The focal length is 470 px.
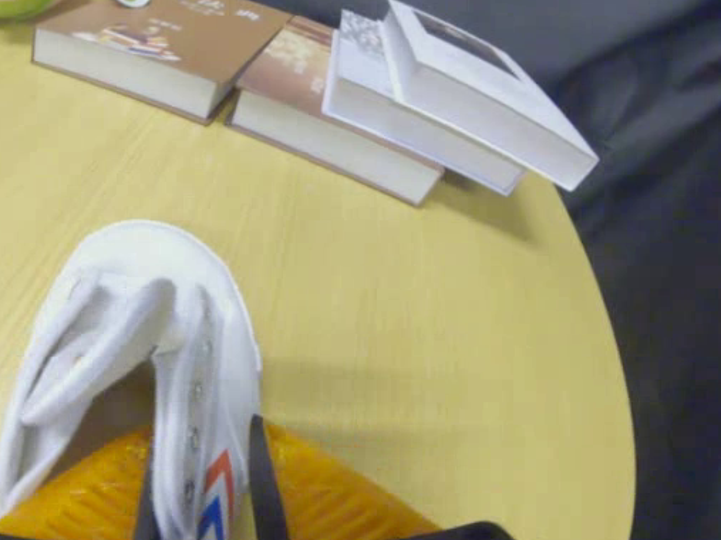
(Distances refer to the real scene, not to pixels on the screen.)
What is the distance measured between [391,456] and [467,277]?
17.0 centimetres

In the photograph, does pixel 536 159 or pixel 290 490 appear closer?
pixel 290 490

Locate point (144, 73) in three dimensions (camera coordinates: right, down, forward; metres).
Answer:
(-0.148, -0.166, 0.284)

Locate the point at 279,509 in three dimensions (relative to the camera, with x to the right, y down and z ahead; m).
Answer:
(-0.014, 0.063, 0.093)

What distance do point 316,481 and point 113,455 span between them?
0.192 ft

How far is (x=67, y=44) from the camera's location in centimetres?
26.1

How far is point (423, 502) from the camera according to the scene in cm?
22.9

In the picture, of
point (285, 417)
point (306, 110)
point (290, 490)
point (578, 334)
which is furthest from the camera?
point (578, 334)

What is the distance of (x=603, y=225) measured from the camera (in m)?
0.796

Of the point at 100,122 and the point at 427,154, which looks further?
the point at 427,154

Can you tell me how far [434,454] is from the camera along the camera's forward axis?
0.250m

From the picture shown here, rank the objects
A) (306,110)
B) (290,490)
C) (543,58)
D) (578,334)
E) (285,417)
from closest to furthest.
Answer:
1. (290,490)
2. (285,417)
3. (306,110)
4. (578,334)
5. (543,58)

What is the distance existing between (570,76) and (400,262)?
1.875 feet

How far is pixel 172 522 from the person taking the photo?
3.54 inches

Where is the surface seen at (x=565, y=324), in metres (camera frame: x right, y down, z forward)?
(0.190, 0.057, 0.395)

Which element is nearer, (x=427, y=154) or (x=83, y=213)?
(x=83, y=213)

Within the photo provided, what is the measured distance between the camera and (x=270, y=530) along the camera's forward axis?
0.277 ft

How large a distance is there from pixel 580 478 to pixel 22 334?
0.392m

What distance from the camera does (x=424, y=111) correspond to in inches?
12.27

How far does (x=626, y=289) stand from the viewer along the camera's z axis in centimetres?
75.5

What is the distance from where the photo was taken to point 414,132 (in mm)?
326

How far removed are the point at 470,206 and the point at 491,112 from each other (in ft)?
0.399

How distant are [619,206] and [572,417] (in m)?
0.586
